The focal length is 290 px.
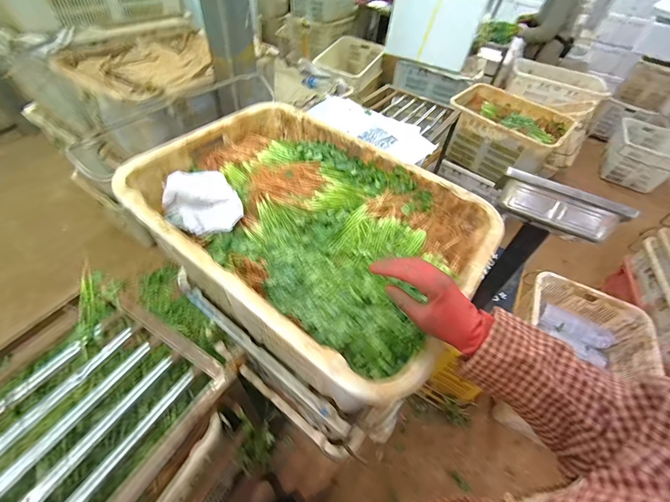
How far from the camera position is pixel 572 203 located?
58.8 centimetres

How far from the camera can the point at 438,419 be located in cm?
135.3

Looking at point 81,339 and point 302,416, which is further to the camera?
point 302,416

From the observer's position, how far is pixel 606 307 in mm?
1428

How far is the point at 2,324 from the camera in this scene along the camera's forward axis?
1526mm

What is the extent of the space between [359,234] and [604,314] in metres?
1.600

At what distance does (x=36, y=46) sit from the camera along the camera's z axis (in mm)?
1025

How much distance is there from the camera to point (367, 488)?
3.886ft

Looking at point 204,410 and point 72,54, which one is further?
point 72,54

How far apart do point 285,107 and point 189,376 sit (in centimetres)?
70.3

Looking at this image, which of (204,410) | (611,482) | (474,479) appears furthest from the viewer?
(474,479)

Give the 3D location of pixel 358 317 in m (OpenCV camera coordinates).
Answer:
(0.039, 0.111, 0.490)

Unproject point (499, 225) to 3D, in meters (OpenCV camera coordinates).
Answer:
(0.317, -0.049, 0.561)

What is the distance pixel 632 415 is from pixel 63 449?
122.1 centimetres

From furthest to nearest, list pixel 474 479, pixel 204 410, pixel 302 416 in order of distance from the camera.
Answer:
pixel 474 479 → pixel 302 416 → pixel 204 410

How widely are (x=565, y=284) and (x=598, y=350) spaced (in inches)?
14.68

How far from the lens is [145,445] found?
86.5cm

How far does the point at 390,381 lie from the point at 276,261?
0.330 m

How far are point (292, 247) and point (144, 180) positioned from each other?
35.7 centimetres

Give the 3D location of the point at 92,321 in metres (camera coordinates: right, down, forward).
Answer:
(-0.544, 0.158, 0.654)

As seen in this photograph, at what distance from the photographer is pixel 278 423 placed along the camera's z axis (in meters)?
1.265

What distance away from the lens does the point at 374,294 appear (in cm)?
47.2
